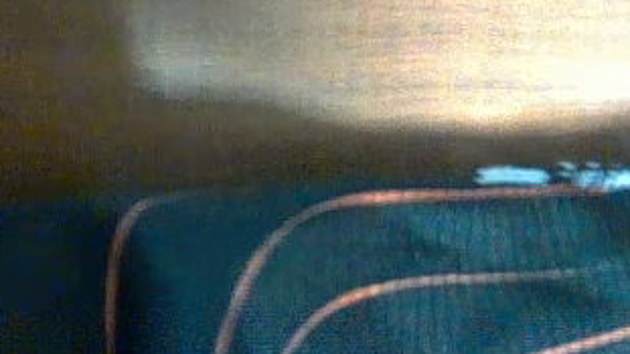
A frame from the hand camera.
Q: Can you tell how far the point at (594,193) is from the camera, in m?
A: That's 0.126 m.
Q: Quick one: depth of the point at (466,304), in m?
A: I'd estimate 0.119 m.
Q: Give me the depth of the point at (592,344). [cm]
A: Roughly 13.3 cm.
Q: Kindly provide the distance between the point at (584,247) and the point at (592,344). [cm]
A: It's about 2.0 cm.
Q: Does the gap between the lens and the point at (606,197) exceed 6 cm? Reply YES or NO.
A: YES
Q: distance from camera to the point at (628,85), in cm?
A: I'd estimate 11.6 cm.
